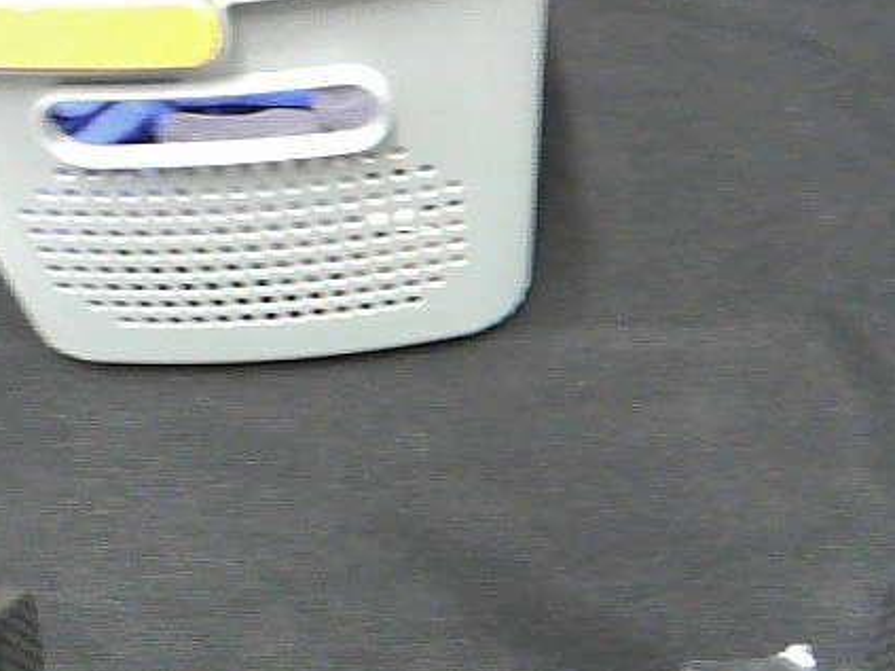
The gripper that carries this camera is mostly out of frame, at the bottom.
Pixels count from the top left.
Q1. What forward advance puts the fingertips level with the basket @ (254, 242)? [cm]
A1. 30.6

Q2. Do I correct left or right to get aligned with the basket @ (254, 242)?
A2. left

